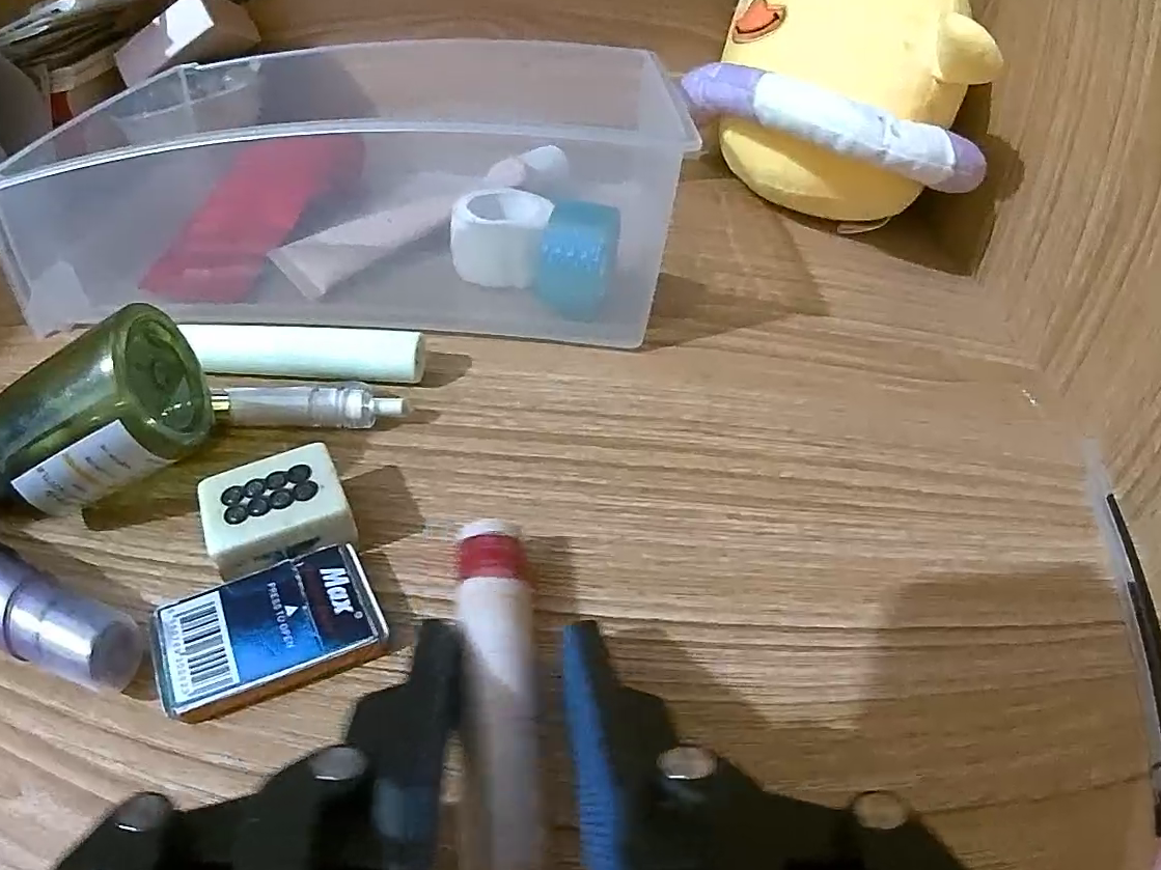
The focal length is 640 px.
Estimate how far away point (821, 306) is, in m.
0.229
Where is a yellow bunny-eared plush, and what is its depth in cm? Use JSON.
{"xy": [851, 3], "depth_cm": 18.6}
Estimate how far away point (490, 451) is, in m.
0.172
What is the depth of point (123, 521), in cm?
15.5
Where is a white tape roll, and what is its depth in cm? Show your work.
Location: (493, 224)
Edge pixels: (450, 225), (540, 247)
Apparent size = √((540 − 450)² + (247 − 225)²) = 93 px
True size ≈ 2.7 cm
Distance from the camera = focal length × true size ÷ apparent size = 640 × 2.7 ÷ 93 = 18.6 cm
